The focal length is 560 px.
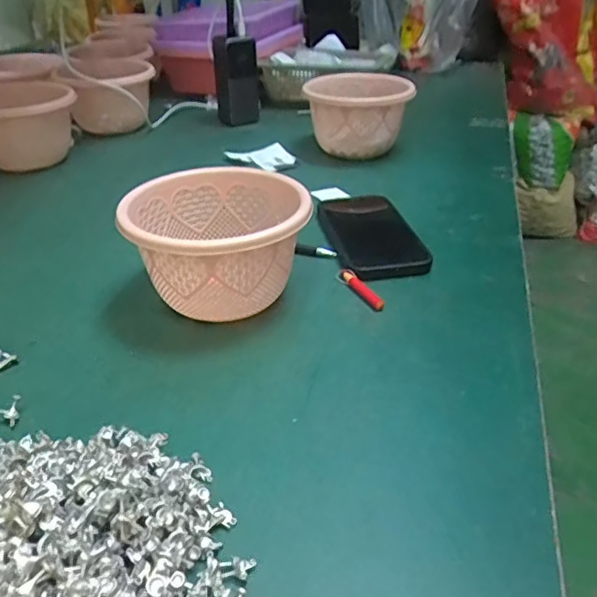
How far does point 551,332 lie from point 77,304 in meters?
1.471

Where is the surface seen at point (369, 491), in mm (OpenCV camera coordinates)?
(40, 108, 315)

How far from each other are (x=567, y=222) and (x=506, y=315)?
2.006 m

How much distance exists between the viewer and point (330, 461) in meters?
0.333

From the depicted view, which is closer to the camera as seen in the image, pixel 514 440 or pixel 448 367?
pixel 514 440

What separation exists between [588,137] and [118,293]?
7.407 ft

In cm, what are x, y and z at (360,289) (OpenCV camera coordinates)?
(5.2, -0.8, 47.4)

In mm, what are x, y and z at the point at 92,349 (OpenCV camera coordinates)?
(-155, 39, 422)

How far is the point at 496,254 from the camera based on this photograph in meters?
0.551

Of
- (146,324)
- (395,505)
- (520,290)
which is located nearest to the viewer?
(395,505)

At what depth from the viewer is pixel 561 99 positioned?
87.31 inches

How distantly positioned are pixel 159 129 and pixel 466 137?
47.2cm

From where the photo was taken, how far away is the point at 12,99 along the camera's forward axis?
0.696m

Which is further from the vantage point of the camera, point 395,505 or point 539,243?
point 539,243

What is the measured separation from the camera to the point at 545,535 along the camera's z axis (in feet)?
0.961

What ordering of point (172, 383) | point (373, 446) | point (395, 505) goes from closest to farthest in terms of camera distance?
point (395, 505) → point (373, 446) → point (172, 383)

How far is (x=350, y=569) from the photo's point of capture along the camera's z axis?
27.9cm

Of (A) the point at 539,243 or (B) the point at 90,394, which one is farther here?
(A) the point at 539,243

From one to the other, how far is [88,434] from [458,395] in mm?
241

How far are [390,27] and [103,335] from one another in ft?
2.733

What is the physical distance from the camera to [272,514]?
0.991 feet

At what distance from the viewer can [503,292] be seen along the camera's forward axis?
1.614 feet

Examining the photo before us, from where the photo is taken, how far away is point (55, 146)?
722 mm
